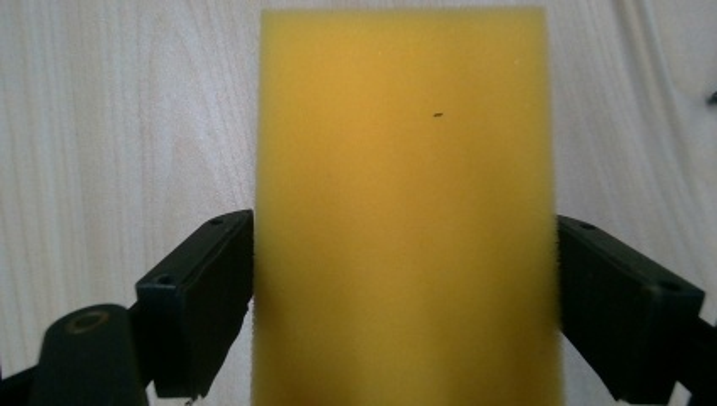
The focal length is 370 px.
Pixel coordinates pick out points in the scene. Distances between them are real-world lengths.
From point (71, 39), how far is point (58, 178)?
0.158 feet

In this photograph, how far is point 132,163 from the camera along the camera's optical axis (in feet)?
0.400

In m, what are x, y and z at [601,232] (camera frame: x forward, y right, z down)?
(0.080, 0.053, 0.007)

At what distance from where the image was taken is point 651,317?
6.0cm

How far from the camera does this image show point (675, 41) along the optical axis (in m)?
0.120

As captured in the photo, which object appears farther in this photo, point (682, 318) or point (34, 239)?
point (34, 239)

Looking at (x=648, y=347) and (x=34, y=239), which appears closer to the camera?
(x=648, y=347)

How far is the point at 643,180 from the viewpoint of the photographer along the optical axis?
0.117 meters

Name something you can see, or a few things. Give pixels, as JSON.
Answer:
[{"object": "flat yellow sponge", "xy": [403, 210]}]

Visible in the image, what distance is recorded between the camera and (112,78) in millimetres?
124

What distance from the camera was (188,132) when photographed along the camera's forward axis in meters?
0.122

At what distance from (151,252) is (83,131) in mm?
48

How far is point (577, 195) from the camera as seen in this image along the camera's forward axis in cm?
11.7

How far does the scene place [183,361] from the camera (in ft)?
0.211

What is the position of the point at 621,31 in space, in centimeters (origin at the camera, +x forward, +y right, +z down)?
(12.1, 8.8, -5.7)

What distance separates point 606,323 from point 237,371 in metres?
0.092
